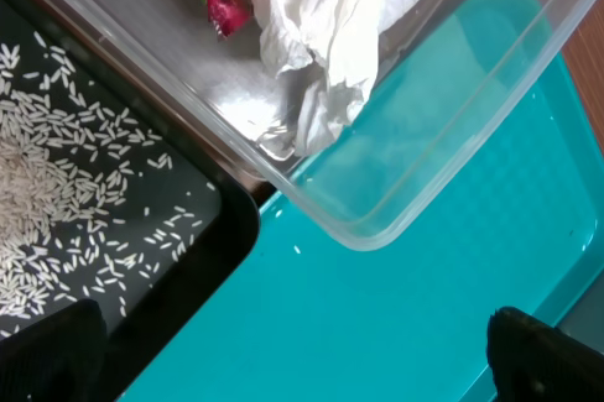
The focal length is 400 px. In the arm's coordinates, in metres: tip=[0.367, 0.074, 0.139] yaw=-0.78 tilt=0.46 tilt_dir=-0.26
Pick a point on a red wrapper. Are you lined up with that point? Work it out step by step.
Red wrapper: pixel (229, 14)
Spot straight below the gripper: (190, 182)
Error right in the picture ≈ 0.009 m
Error up in the picture ≈ 0.082 m
Picture right, in the arm's axes = (cos(yaw), sin(yaw)) = (cos(-0.78), sin(-0.78)) = (0.711, -0.703)
Picture up, in the arm's axes = (-sin(yaw), cos(yaw)) = (0.703, 0.711)
Move = error right × picture right + error up × picture up = 0.009 × (0.711, -0.703) + 0.082 × (0.703, 0.711) = (0.064, 0.052) m
Goal = tip + move = (0.367, 0.074) + (0.064, 0.052) = (0.431, 0.126) m
Length of the move = √(0.064² + 0.052²) = 0.082 m
Lined up (within 0.02 m)? 0.082 ≥ 0.02, so no
